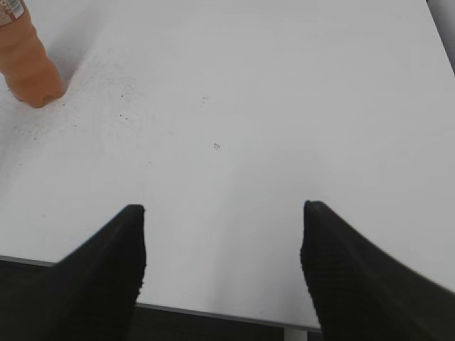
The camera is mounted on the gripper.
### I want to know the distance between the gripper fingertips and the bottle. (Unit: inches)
Around 16 inches, I'd say.

